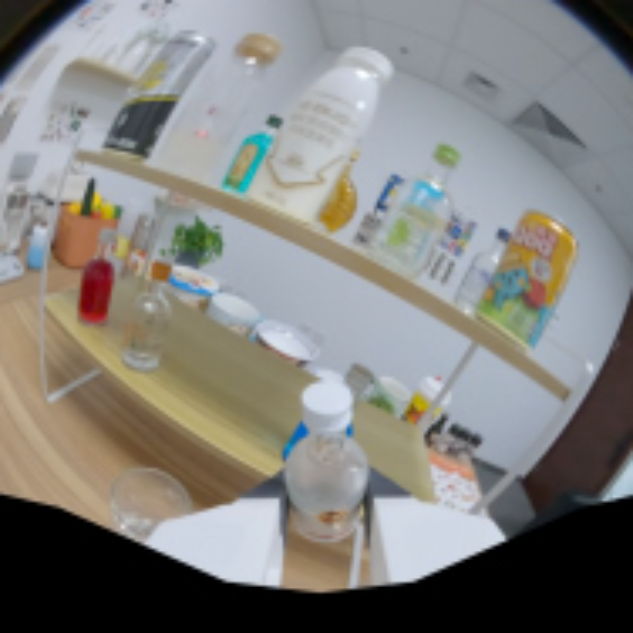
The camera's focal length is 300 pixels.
### What distance separates the orange pot @ [79, 234] from the camera? Report lengths in centimetres. Roughly is fine.
54 cm

### What distance separates the small plant @ [196, 240] from the camera? Report lengths in centimetres. Roughly is fine.
134 cm

### What distance separates the small red bottle @ [95, 287] from the camera? Report lengths in centimetres. Roughly is fine.
22 cm

### What distance separates point [180, 489] from the camera? Report lengths in centimetres. Roughly is fine.
17 cm

### What distance separates the long wall shelf @ [348, 254] from the camera? Report lengths in centimetres. Roughly is fine.
15 cm

